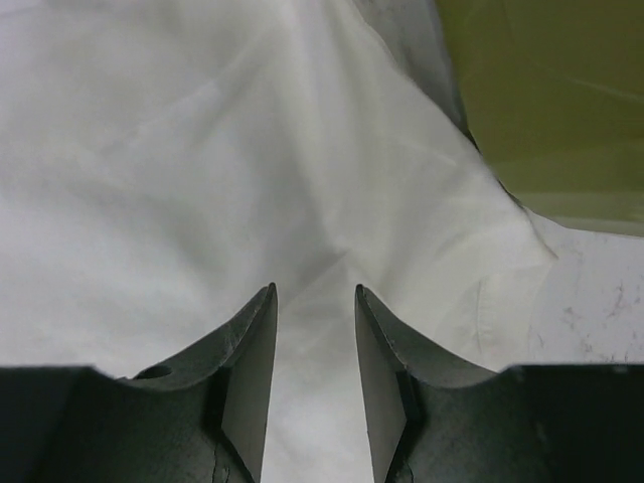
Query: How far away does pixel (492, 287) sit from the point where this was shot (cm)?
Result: 18.8
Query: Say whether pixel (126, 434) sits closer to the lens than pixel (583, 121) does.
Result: yes
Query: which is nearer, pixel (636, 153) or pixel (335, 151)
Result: pixel (636, 153)
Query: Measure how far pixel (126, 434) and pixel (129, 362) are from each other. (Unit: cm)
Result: 13.9
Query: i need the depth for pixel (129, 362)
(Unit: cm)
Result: 16.3
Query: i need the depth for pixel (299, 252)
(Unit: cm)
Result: 16.9
